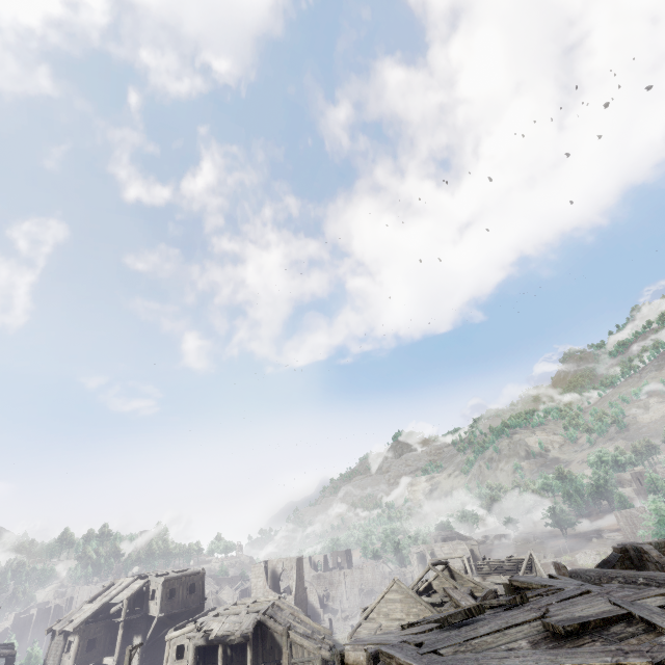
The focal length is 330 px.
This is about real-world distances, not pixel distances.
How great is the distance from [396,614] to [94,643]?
2878 cm

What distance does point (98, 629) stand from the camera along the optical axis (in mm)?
32094

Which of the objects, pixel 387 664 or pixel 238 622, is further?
pixel 238 622

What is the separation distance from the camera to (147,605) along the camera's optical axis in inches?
1332

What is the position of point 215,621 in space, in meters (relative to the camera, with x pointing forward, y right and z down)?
(27.80, -9.77, 24.19)

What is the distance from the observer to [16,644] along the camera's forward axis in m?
55.0

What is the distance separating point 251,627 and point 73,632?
1934 cm

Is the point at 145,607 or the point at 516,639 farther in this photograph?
the point at 145,607

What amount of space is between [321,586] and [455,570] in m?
50.0

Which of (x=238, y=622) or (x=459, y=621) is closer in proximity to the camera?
(x=459, y=621)

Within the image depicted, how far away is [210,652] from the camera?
2750 centimetres

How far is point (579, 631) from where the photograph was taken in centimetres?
464

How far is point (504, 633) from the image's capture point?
4984 mm

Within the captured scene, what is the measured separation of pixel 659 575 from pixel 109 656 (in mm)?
45752

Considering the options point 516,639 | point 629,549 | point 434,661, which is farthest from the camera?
point 629,549

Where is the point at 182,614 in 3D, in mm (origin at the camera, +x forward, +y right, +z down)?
(36156, -16327, 30676)

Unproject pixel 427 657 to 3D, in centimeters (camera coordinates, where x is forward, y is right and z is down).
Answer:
(458, 131, 447)

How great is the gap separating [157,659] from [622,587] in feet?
145

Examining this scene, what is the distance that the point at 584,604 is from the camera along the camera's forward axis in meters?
5.65

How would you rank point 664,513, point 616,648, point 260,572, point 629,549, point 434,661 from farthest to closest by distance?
point 664,513, point 260,572, point 629,549, point 434,661, point 616,648

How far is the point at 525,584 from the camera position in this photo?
26.0ft

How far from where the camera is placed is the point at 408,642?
530 cm

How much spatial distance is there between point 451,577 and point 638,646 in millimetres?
46349
